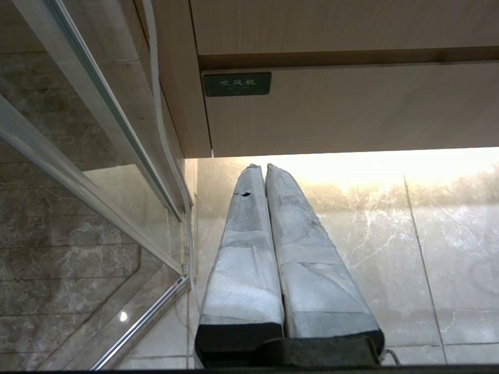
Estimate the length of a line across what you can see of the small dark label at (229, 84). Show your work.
Actual size ≈ 9.7 cm
Endpoints: (204, 86), (270, 83)
Apparent size = √((270 - 204)² + (86 - 83)²) = 66 px
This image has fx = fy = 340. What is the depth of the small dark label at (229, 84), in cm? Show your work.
Depth = focal length × actual size / apparent size = 340 × 9.7 / 66 = 50.0 cm
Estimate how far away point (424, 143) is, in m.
0.708
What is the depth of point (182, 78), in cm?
48.4
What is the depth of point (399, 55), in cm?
46.2
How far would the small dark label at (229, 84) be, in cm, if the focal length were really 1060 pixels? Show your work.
Depth = focal length × actual size / apparent size = 1060 × 9.7 / 66 = 155.8 cm
